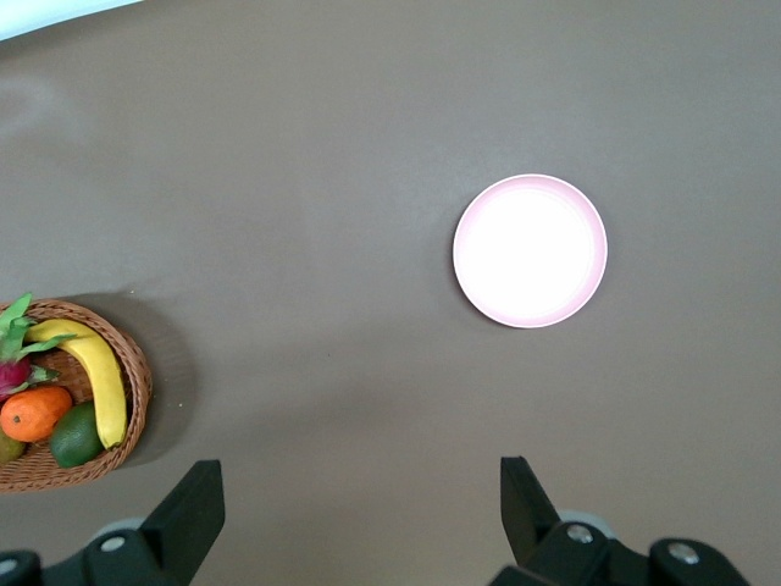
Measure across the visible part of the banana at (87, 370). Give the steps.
True size ≈ 16.3 cm
Opposite edges: (50, 318), (126, 423)
Size in pixels = sqrt((126 - 50)^2 + (423 - 318)^2) = 130 px
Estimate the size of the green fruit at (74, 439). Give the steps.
True size ≈ 7.0 cm
Opposite edges: (68, 411), (80, 464)
Size in pixels = sqrt((80 - 68)^2 + (464 - 411)^2) = 54 px
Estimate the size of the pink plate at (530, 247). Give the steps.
True size ≈ 19.5 cm
Opposite edges: (454, 251), (607, 251)
Size in pixels = 607 - 454 = 153 px
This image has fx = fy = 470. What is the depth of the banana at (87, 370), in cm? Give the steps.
Depth = focal length * true size / size in pixels = 470 * 16.3 / 130 = 58.9 cm
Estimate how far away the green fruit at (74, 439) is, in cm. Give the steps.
Depth = focal length * true size / size in pixels = 470 * 7.0 / 54 = 60.9 cm
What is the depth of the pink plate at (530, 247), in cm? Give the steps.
Depth = focal length * true size / size in pixels = 470 * 19.5 / 153 = 59.9 cm
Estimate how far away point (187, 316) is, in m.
0.648
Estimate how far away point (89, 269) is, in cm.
64.7
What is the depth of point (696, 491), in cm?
64.1
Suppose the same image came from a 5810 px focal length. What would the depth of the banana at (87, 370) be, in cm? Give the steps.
Depth = focal length * true size / size in pixels = 5810 * 16.3 / 130 = 728.5 cm
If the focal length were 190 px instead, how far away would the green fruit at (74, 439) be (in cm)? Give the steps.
Depth = focal length * true size / size in pixels = 190 * 7.0 / 54 = 24.6 cm
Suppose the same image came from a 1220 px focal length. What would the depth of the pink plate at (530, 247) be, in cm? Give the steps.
Depth = focal length * true size / size in pixels = 1220 * 19.5 / 153 = 155.5 cm
